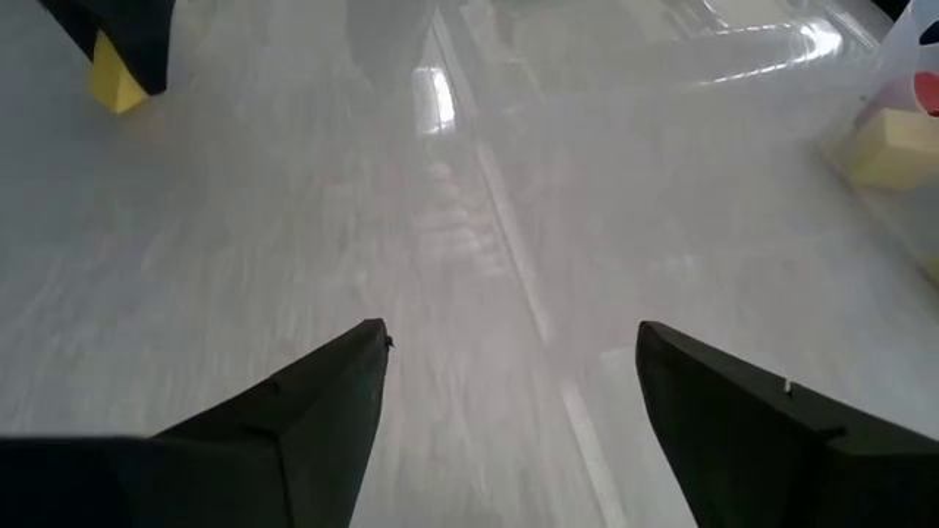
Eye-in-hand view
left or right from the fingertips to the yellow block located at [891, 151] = right
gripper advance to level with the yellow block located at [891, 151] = 16.5 cm
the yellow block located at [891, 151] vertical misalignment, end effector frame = up: 2.3 cm
